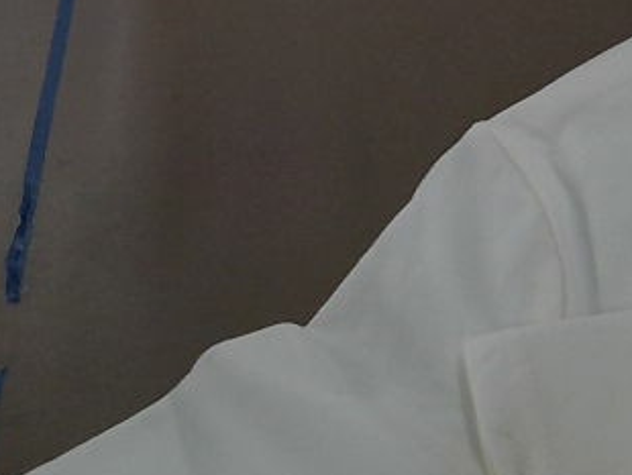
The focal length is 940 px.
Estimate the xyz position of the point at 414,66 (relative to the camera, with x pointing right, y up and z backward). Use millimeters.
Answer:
(38, 66, -361)

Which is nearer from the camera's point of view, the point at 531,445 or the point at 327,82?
the point at 531,445

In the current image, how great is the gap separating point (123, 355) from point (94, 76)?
13.6 centimetres

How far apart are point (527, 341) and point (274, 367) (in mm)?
88

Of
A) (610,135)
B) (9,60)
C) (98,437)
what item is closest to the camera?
(610,135)

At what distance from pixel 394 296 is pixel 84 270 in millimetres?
135

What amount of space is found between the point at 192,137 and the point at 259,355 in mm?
102

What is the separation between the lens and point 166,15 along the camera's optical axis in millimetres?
421

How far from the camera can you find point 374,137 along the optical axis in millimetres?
356

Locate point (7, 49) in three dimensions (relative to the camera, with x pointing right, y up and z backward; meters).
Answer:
(-0.154, 0.093, -0.455)

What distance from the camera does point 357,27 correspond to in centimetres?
37.8

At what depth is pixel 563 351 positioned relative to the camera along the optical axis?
11.90 inches

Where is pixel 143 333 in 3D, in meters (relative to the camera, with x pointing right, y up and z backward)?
(-0.067, -0.037, -0.364)

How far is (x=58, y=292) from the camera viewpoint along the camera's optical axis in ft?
1.271

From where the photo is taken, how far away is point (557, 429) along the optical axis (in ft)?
0.969

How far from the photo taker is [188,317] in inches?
14.13

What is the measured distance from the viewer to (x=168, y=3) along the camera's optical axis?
0.424 m

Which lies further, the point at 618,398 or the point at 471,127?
the point at 471,127

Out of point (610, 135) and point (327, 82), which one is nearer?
point (610, 135)

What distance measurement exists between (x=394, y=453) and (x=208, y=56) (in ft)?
0.616

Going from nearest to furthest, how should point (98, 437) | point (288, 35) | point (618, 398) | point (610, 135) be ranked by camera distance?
point (618, 398)
point (610, 135)
point (98, 437)
point (288, 35)

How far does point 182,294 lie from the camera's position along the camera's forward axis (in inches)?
14.33

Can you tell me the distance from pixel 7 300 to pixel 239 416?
12.5 centimetres
